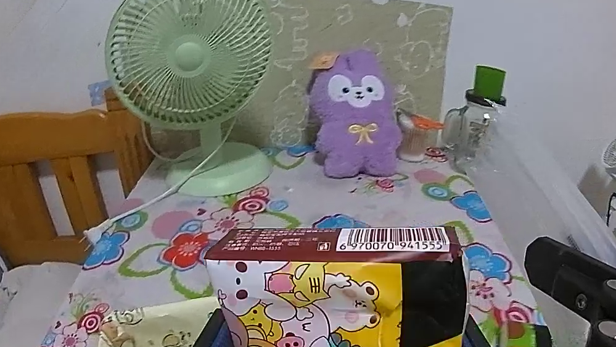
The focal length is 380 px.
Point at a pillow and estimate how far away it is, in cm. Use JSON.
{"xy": [32, 294], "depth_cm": 44.3}
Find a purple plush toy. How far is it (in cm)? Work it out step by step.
Location: (351, 99)
Edges: (320, 120), (393, 109)
Apparent size = √((393 − 320)² + (120 − 109)²) = 74 px
Real size ≈ 12.0 cm
Depth = focal length × real size ÷ apparent size = 380 × 12.0 ÷ 74 = 61.6 cm
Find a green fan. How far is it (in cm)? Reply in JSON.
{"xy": [190, 37], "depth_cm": 38.0}
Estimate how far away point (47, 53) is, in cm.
51.7
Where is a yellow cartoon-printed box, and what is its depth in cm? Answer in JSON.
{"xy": [334, 310], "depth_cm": 10.1}
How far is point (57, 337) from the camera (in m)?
0.286
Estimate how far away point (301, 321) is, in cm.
10.3
